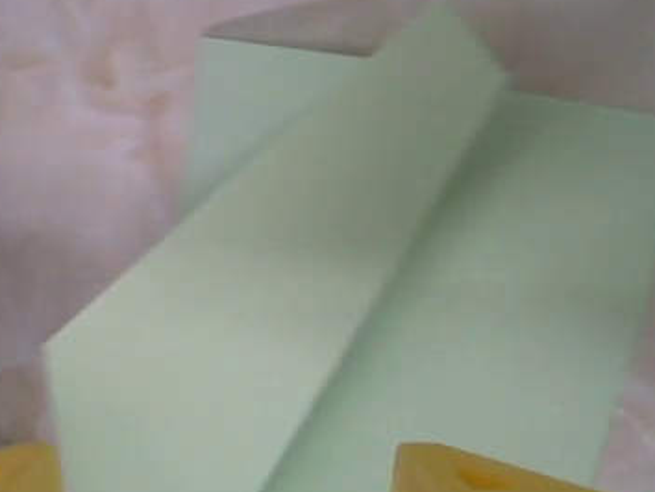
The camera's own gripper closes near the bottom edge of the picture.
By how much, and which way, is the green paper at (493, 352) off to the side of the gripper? 1.8 inches right
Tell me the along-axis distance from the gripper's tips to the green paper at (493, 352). approximately 1.2 inches
